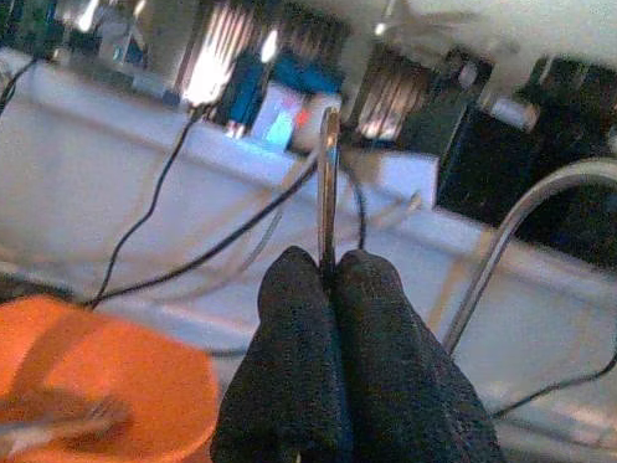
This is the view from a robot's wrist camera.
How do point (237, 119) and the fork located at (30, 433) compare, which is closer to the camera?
fork located at (30, 433)
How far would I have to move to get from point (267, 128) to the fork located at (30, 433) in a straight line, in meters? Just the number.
0.38
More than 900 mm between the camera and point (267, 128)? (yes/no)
no
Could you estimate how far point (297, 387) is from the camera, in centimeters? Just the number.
6
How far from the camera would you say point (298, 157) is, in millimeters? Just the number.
518
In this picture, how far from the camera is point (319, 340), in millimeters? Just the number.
68
